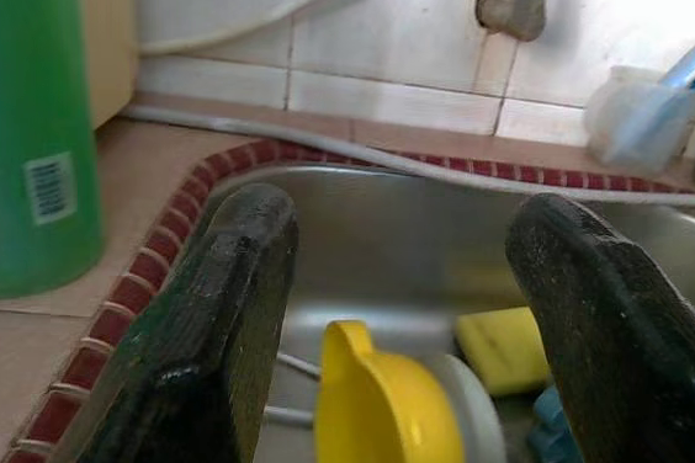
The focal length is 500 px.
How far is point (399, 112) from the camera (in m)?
0.443
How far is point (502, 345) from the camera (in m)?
0.393
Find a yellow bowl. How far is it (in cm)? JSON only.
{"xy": [383, 418], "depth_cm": 24.6}
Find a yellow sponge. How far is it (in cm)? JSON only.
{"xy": [502, 344], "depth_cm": 39.3}
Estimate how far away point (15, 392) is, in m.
0.156
